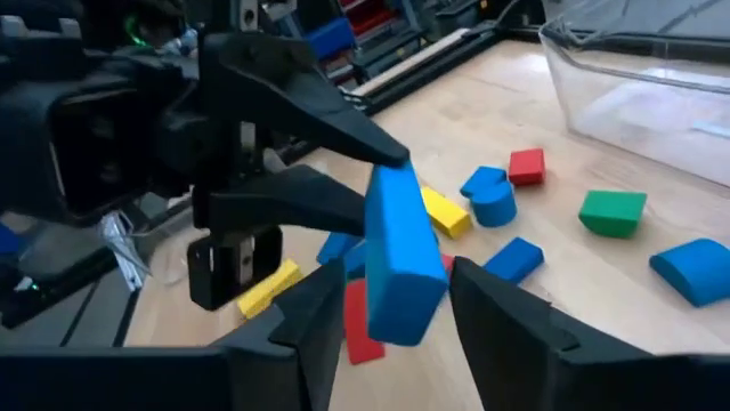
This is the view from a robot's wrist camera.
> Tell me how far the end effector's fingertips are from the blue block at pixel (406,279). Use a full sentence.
The distance from the fingertips to the blue block at pixel (406,279) is 0.9 inches.
